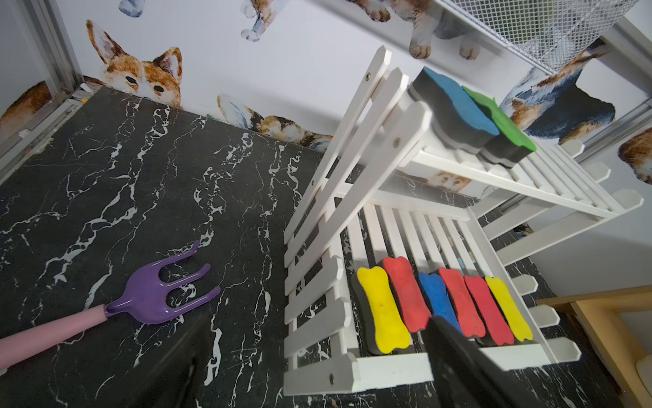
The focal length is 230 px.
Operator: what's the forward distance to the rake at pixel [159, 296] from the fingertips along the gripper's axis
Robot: 13.1 centimeters.
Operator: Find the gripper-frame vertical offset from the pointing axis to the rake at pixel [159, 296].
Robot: Down by 13.2 centimeters.
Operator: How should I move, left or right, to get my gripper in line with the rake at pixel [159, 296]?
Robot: Left.
